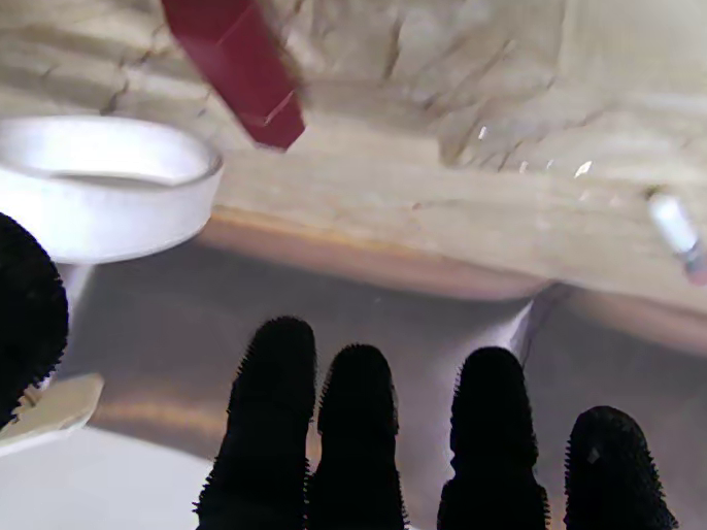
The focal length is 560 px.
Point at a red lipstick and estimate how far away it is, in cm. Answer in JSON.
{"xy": [232, 48], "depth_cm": 14.9}
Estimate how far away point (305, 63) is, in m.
0.18
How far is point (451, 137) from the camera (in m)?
0.20
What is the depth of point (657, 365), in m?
0.44
